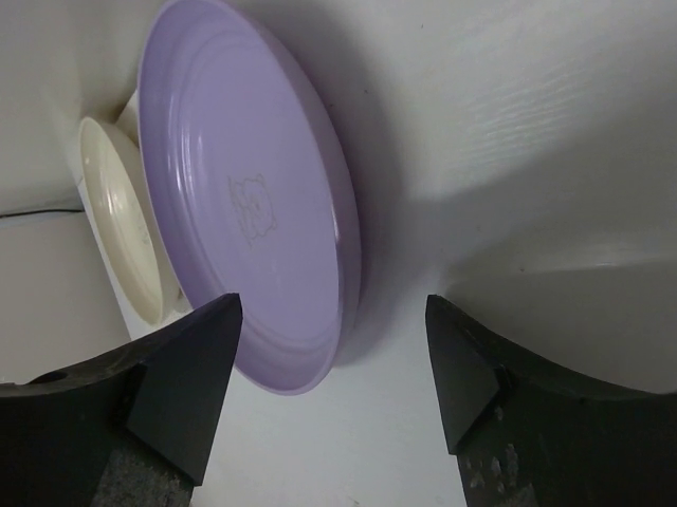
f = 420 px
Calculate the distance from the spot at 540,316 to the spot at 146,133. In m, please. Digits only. 0.251
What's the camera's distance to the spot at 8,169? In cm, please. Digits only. 43.2
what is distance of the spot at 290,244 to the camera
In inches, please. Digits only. 8.6
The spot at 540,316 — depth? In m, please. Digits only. 0.127
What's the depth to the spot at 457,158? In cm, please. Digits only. 13.2
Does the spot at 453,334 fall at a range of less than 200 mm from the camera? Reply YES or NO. YES
